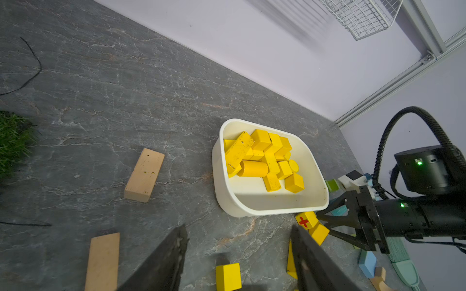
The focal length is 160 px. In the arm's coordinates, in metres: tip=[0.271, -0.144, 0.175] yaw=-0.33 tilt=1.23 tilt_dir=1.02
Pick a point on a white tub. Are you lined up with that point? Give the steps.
White tub: at (237, 202)
Where the gripper would land if it went straight down: (166, 265)
Offset right in the picture: about 0.059 m
Offset up in the picture: about 0.062 m
Picture right, in the arm's axes = (cos(yaw), sin(yaw)) = (cos(-0.33), sin(-0.33)) = (0.946, -0.324)
Picture up, in the arm's axes = (-sin(yaw), cos(yaw)) = (0.324, 0.946)
Move = offset right * picture right + offset up * picture up = 0.059 * (0.946, -0.324) + 0.062 * (0.324, 0.946) = (0.076, 0.040) m
New position = tip + move = (0.271, -0.144) + (0.076, 0.040) = (0.347, -0.104) m
Distance to move = sqrt(0.076^2 + 0.040^2) = 0.086 m
Lined up (within 0.02 m)? 0.086 >= 0.02, so no
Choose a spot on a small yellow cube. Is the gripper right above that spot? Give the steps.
Small yellow cube: at (285, 172)
Where the gripper would land if it went straight down: (166, 265)
Offset right in the picture: about 0.202 m
Offset up in the picture: about 0.163 m
Picture right, in the arm's axes = (cos(yaw), sin(yaw)) = (cos(-0.33), sin(-0.33)) = (0.946, -0.324)
Picture up, in the arm's axes = (-sin(yaw), cos(yaw)) = (0.324, 0.946)
Move = offset right * picture right + offset up * picture up = 0.202 * (0.946, -0.324) + 0.163 * (0.324, 0.946) = (0.244, 0.089) m
New position = tip + move = (0.271, -0.144) + (0.244, 0.089) = (0.515, -0.055) m
Distance to move = sqrt(0.244^2 + 0.089^2) = 0.260 m
Lined up (within 0.02 m)? 0.260 >= 0.02, so no
